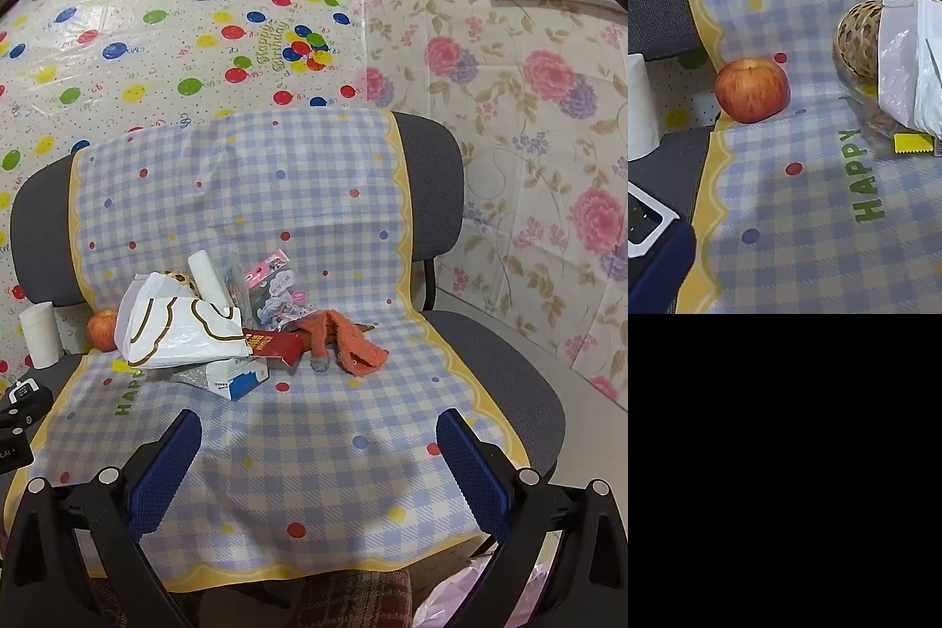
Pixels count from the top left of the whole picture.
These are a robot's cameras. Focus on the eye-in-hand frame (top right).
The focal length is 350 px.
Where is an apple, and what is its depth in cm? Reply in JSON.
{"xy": [752, 90], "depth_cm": 35.8}
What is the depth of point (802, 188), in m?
0.296
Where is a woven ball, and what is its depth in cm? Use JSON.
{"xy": [859, 42], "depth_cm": 32.0}
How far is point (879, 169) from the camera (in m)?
0.297
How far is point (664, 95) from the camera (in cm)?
54.1
